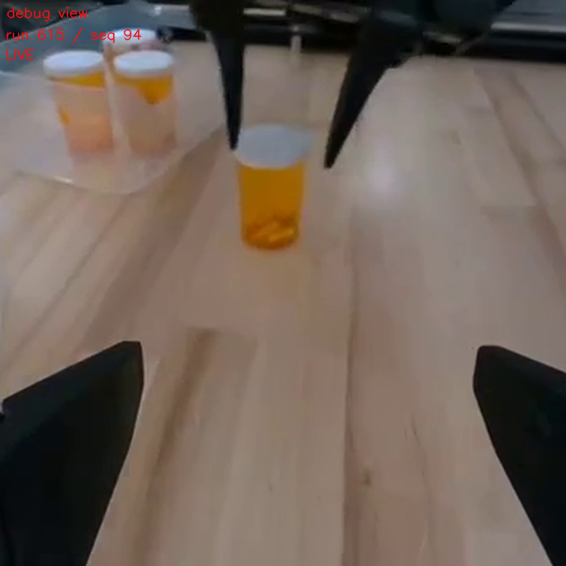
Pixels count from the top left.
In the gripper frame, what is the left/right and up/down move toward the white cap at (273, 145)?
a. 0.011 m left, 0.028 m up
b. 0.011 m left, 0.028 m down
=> a
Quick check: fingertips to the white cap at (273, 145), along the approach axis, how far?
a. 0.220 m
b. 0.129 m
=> a
